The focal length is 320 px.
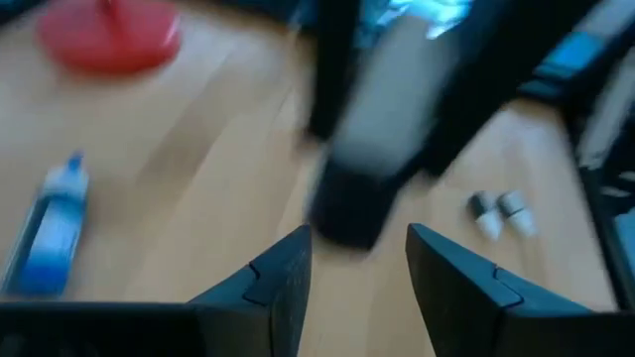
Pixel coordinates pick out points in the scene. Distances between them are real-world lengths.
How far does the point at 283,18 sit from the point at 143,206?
340 mm

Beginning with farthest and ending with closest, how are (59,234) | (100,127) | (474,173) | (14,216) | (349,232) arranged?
1. (474,173)
2. (100,127)
3. (14,216)
4. (59,234)
5. (349,232)

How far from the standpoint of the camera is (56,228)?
226 millimetres

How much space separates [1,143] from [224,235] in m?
0.225

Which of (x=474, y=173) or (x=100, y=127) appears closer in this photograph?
(x=100, y=127)

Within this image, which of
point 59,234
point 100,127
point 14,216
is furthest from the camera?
point 100,127

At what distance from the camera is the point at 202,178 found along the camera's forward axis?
307 mm

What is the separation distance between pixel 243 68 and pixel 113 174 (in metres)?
0.203

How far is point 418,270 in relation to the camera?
9.2cm

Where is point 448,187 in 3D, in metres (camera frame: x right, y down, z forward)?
(0.141, 0.007, 0.351)

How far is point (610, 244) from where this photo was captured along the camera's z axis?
1.118 feet

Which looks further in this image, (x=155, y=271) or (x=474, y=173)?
(x=474, y=173)

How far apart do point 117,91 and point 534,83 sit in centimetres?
55.7

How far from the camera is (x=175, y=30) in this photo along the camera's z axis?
1.314 feet

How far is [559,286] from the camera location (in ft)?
0.996

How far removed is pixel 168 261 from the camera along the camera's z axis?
0.842 feet

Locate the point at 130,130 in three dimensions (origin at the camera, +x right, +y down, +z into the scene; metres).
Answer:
(-0.193, -0.053, 0.325)

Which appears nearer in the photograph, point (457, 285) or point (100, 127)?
point (457, 285)

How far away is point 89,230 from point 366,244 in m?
0.279

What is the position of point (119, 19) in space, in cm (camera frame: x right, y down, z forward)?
(-24.3, -19.7, 38.5)

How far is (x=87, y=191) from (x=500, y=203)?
1.321 ft

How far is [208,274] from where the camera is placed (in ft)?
0.841

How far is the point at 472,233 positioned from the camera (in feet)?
1.054
